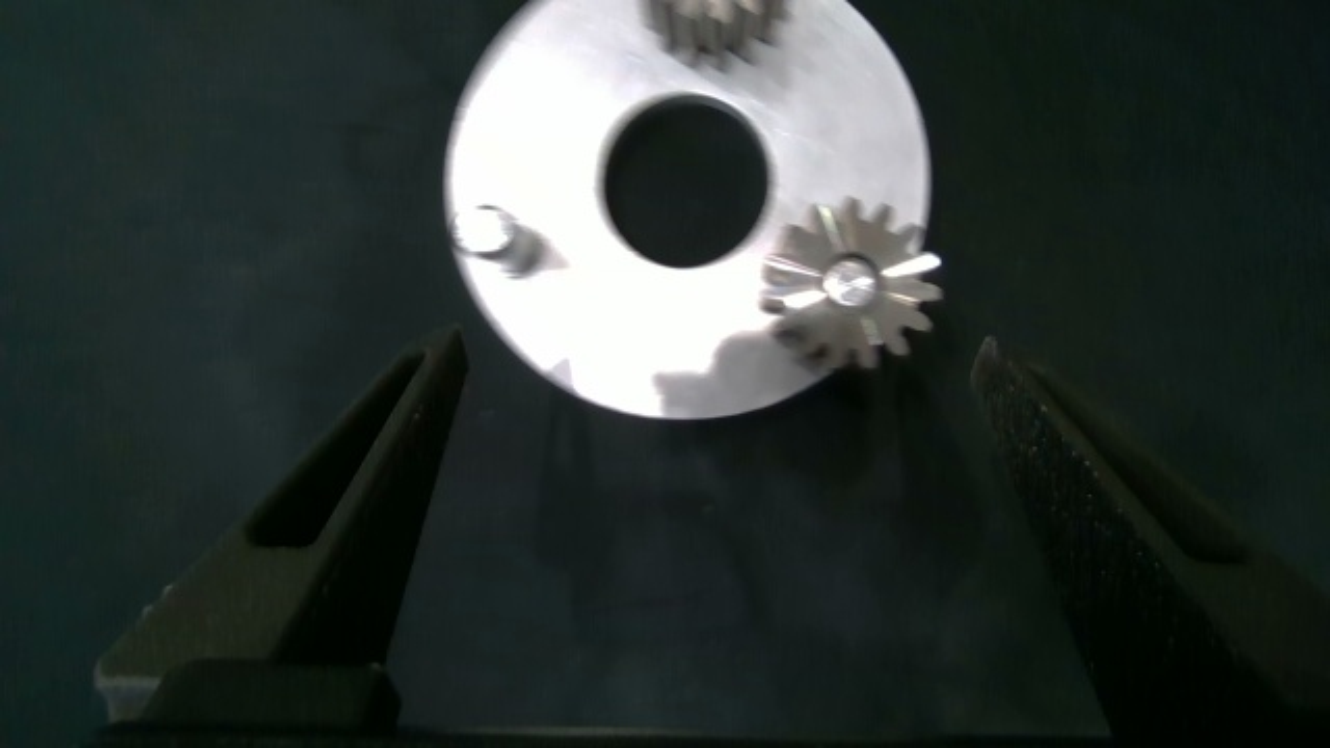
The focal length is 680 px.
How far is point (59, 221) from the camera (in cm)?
21.4
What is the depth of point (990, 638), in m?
0.199
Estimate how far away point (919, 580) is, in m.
0.200
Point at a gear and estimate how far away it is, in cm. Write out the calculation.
Pixel: (846, 291)
Edges: (850, 200), (850, 364)
Size in pixels = 364 - 200 = 164 px
Actual size ≈ 4.1 cm
Distance = focal length × actual size / size in pixels = 680 × 4.1 / 164 = 17.0 cm
